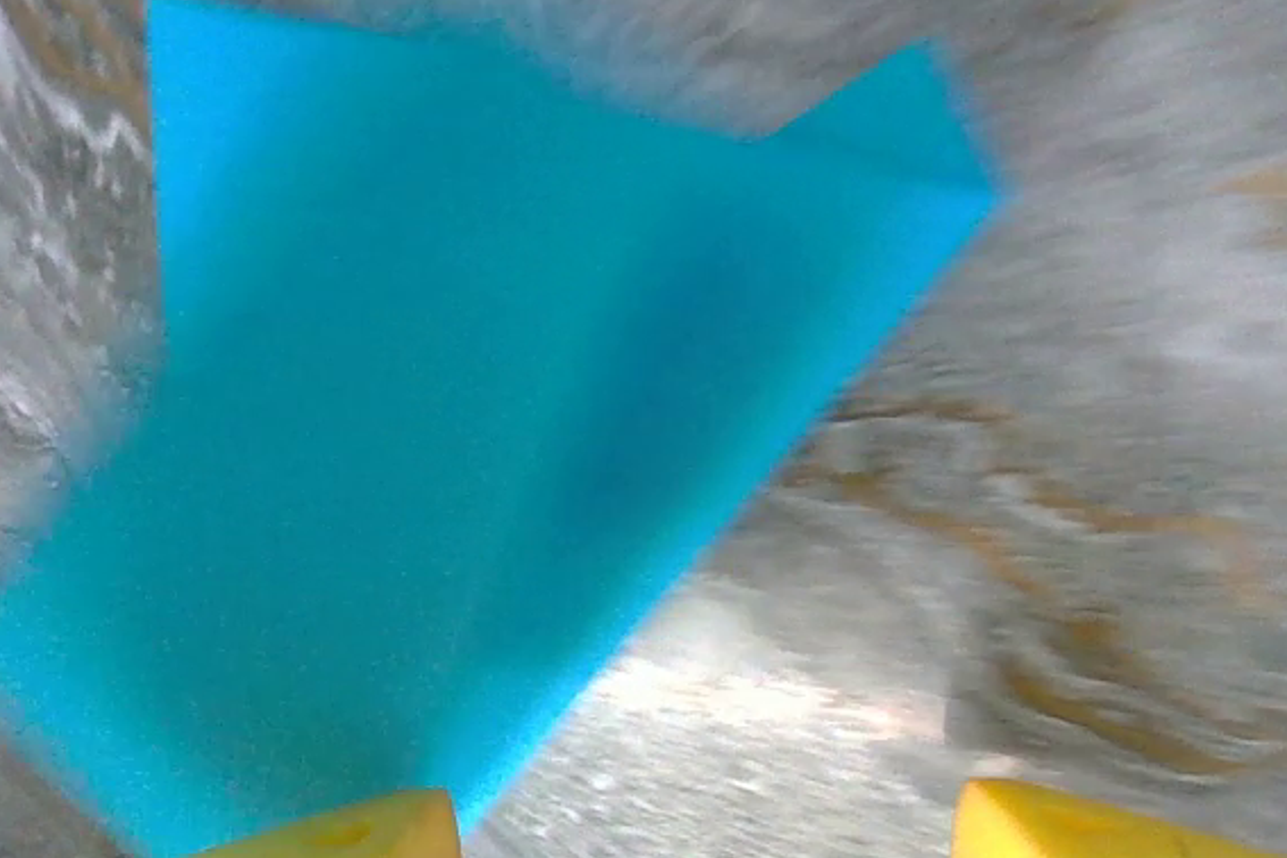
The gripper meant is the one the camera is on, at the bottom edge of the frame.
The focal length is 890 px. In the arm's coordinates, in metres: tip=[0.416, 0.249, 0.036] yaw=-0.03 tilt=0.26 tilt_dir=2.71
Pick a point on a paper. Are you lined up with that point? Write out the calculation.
Paper: at (450, 402)
Where the gripper would land: (740, 736)
Error right in the image ≈ -0.030 m
Error up in the image ≈ 0.042 m
Image right, in the arm's axes = (cos(yaw), sin(yaw)) = (cos(-0.03), sin(-0.03)) = (1.000, -0.030)
Image up, in the arm's axes = (-sin(yaw), cos(yaw)) = (0.030, 1.000)
Move = error right × image right + error up × image up = -0.030 × (1.000, -0.030) + 0.042 × (0.030, 1.000) = (-0.029, 0.043) m
New position = tip + move = (0.416, 0.249) + (-0.029, 0.043) = (0.387, 0.292) m
Length of the move = √((-0.029)² + 0.043²) = 0.052 m
Lined up (within 0.02 m)? 0.052 ≥ 0.02, so no
